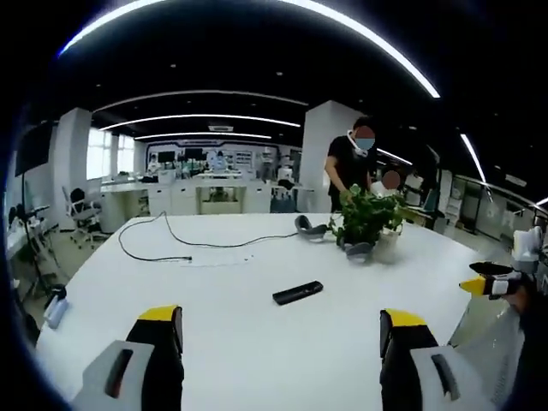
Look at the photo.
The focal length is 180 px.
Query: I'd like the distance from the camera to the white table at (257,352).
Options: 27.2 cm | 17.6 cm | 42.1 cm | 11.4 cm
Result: 27.2 cm
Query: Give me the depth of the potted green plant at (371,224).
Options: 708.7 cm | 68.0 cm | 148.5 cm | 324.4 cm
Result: 68.0 cm
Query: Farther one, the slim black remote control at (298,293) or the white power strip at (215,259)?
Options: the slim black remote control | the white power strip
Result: the white power strip
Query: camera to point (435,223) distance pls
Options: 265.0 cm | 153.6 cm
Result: 153.6 cm
